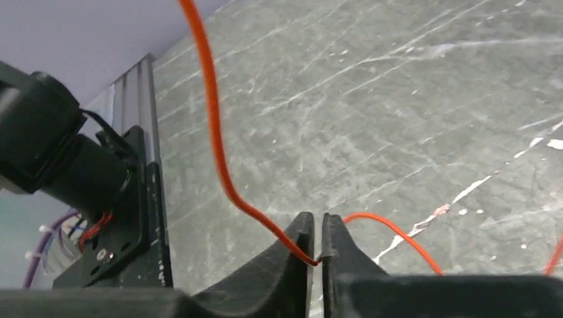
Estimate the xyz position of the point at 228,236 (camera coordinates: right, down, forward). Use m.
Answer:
(-0.038, 0.057, 0.307)

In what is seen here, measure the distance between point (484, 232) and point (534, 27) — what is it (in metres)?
0.151

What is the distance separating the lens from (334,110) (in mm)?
321

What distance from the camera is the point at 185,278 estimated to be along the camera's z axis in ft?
1.011

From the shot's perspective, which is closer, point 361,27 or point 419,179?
point 419,179

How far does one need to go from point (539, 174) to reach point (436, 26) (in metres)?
0.161

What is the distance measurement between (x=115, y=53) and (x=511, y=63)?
0.574m

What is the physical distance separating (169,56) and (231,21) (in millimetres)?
114

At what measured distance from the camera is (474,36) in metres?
0.280

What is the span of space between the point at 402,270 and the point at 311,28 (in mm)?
291

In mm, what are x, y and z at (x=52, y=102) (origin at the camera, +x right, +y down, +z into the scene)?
(-180, -45, 350)

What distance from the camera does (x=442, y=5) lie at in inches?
12.67

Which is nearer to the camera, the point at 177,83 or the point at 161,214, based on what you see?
the point at 161,214

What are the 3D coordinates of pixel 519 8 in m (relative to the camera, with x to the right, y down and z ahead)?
(0.166, -0.106, 0.269)

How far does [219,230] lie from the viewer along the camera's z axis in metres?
0.316

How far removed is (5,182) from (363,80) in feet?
0.982

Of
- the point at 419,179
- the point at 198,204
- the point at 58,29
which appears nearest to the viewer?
the point at 419,179

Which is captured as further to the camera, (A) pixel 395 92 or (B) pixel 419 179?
(A) pixel 395 92

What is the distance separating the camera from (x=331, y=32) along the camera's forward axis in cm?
39.5

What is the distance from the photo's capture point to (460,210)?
20.8cm

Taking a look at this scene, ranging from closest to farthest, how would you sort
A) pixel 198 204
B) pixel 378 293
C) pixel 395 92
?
pixel 378 293, pixel 395 92, pixel 198 204

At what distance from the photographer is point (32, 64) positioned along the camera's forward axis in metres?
0.634

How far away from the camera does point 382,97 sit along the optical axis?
0.977 ft
